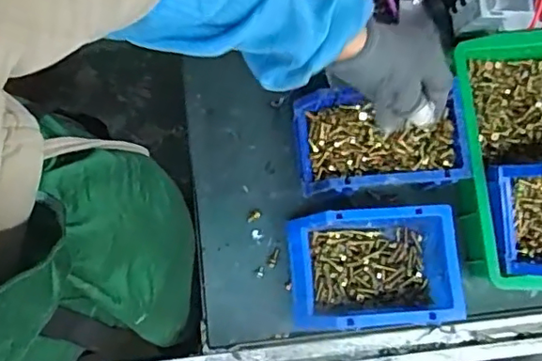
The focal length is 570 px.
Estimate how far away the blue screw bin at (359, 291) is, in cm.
56.6
